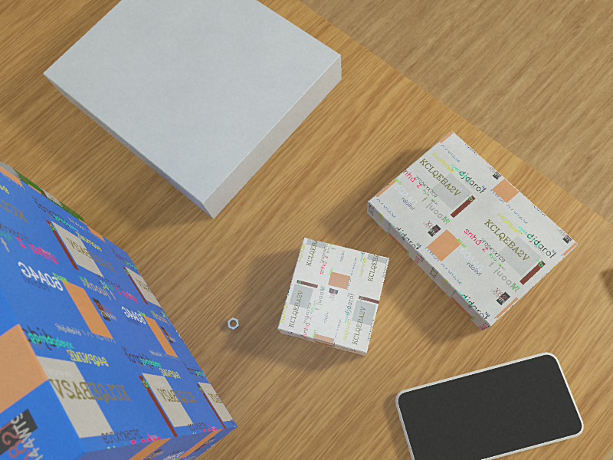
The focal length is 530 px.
(1) Point (212, 37): more than 30 centimetres from the lens or not?
Solution: Yep.
(2) Does the gap between the lens and the phone at (490, 412) exceed 60 centimetres?
Solution: Nope.
(3) What is the depth value of point (594, 90) (cm)? Tell me briefly.
Solution: Point (594, 90) sits about 149.8 centimetres away.
